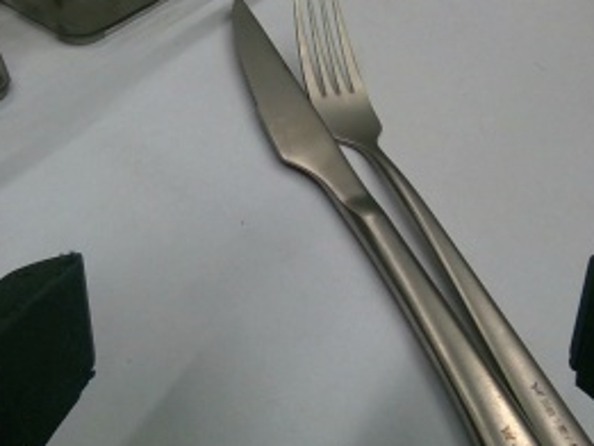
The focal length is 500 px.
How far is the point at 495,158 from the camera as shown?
0.187 metres

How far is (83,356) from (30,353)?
0.012 m

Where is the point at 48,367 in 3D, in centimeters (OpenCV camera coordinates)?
(-3.6, 2.1, 6.9)

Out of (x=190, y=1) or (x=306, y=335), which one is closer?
(x=306, y=335)

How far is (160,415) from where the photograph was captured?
0.114 m

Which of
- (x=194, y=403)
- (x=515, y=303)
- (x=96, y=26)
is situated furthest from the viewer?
(x=96, y=26)

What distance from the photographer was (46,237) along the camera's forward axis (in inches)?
5.50

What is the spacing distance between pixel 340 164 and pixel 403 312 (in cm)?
5.5

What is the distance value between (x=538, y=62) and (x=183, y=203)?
0.590 feet

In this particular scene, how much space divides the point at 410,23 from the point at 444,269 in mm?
143

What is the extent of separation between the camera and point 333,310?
0.138 m

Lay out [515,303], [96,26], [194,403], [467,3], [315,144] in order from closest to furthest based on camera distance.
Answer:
[194,403], [515,303], [315,144], [96,26], [467,3]

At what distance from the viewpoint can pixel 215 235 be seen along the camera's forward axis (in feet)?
0.486

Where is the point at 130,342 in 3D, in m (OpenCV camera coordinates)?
(-0.042, 0.031, 0.124)

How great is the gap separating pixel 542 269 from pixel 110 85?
163 millimetres

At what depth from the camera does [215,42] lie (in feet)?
0.683

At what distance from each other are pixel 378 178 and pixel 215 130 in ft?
0.196

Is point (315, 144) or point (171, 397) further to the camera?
point (315, 144)

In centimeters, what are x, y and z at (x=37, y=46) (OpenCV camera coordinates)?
(-10.1, -6.9, 19.1)

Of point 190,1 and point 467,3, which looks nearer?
point 190,1

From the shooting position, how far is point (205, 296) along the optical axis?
0.442ft

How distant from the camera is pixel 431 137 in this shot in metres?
0.189

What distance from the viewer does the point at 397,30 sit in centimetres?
23.4
